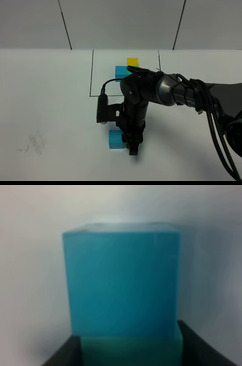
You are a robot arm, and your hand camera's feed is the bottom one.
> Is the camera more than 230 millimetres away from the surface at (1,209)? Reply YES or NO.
NO
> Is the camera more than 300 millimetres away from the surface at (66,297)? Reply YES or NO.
NO
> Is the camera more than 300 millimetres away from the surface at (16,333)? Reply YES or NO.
NO
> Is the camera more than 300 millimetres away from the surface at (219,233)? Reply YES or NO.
NO
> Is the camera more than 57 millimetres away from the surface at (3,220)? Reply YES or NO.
YES
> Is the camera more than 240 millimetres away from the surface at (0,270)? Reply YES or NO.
NO
